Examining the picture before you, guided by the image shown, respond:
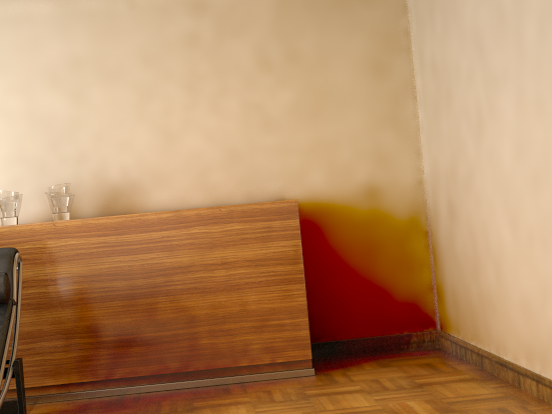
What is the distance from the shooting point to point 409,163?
5.01 m

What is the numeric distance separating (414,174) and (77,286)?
6.47ft

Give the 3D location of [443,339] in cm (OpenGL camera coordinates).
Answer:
(92, -73, -494)

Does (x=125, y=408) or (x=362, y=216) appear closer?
(x=125, y=408)

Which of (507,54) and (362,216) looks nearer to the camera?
(507,54)

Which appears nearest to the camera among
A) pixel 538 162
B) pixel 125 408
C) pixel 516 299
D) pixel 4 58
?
pixel 538 162

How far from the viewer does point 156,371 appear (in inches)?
174

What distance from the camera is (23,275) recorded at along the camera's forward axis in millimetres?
4347

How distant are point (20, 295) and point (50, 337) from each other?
1.85ft

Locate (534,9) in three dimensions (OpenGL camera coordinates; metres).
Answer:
(0.97, 0.74, -3.36)

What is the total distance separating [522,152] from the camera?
3606mm

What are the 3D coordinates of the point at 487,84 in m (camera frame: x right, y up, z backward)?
(0.93, 0.54, -3.92)

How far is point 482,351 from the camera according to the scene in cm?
431

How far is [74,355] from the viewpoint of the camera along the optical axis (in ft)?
14.3

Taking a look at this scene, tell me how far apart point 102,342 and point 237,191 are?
1.13 meters

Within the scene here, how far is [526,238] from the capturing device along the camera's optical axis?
3654 mm

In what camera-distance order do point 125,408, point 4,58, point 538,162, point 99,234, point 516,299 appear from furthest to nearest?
point 4,58 → point 99,234 → point 125,408 → point 516,299 → point 538,162

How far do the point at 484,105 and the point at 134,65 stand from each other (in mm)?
1953

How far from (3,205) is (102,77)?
36.3 inches

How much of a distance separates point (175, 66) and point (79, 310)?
145 cm

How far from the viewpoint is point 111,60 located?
4.84m

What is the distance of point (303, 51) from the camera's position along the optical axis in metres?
4.96

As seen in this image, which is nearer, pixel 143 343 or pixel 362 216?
pixel 143 343
